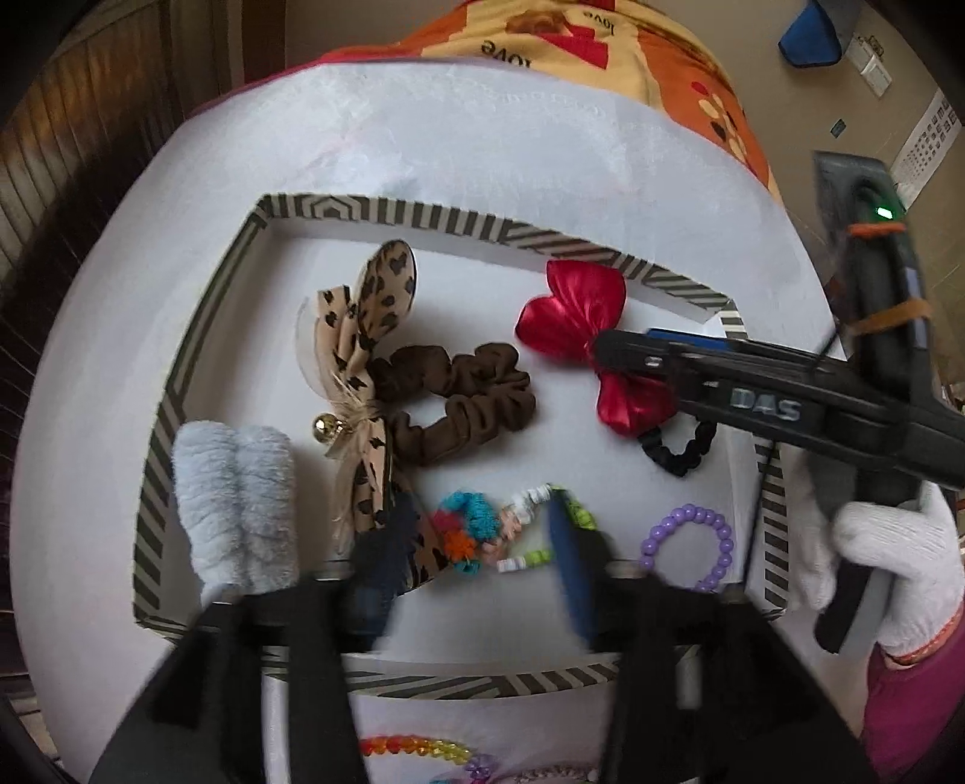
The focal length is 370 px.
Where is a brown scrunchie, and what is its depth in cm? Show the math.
Location: (487, 395)
Edges: (439, 346), (471, 443)
Apparent size = √((471 - 439)² + (443 - 346)²) = 102 px
True size ≈ 4.5 cm
Distance = focal length × true size / apparent size = 370 × 4.5 / 102 = 16.3 cm
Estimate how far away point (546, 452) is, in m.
0.180
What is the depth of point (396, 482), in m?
0.142
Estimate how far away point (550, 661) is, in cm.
14.1
